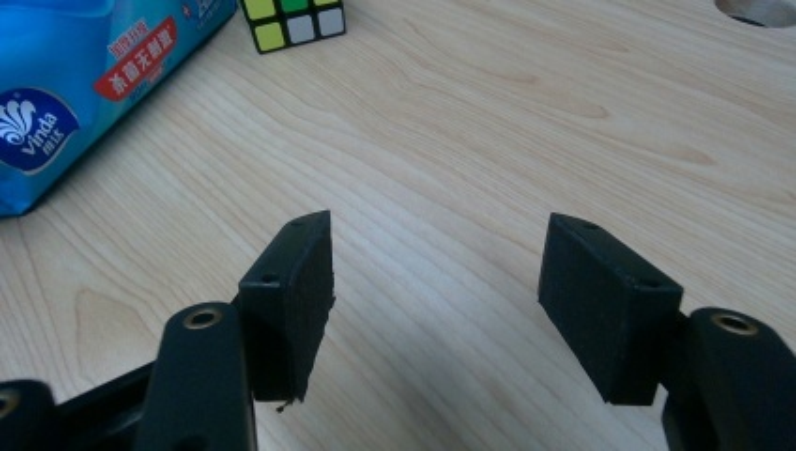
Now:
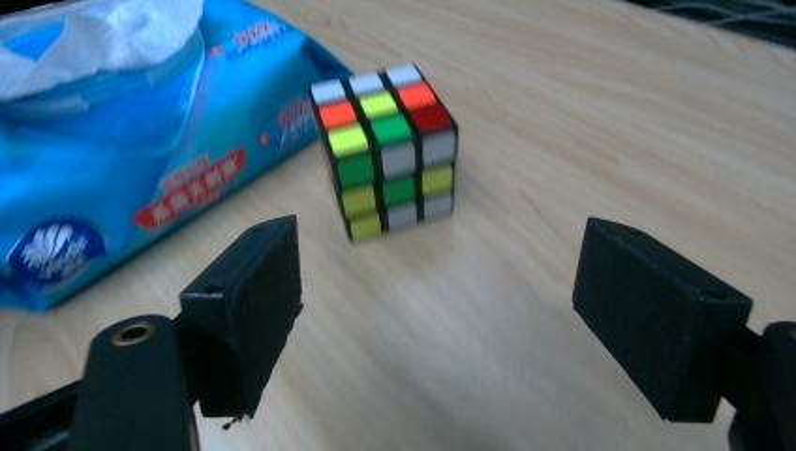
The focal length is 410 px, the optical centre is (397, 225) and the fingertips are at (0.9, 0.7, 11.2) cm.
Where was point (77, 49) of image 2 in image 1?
out of view
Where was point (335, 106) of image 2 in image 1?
out of view
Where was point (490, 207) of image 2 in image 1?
[377, 28]
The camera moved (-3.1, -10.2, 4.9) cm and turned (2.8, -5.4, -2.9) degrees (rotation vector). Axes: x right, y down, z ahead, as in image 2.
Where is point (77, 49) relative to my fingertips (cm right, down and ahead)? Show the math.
In image 1: out of view, so can't triangulate
Depth by eye ≈ 19.0 cm
Right of the camera ≈ -15.0 cm
Down from the camera ≈ -8.2 cm
Offset = (right, down, depth) - fingertips = (-15.0, -8.2, 19.0) - (0.9, 0.7, 11.2) = (-15.9, -8.9, 7.8) cm
Is that point where the fingertips would close? no
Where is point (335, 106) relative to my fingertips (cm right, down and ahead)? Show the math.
In image 1: out of view, so can't triangulate
Depth by eye ≈ 18.3 cm
Right of the camera = (x - centre x) · depth / focal length = (335 - 397) · 18.3 / 410 = -2.8 cm
Down from the camera = (y - centre y) · depth / focal length = (106 - 225) · 18.3 / 410 = -5.3 cm
Offset = (right, down, depth) - fingertips = (-2.8, -5.3, 18.3) - (0.9, 0.7, 11.2) = (-3.7, -6.0, 7.1) cm
Is that point where the fingertips would close? no
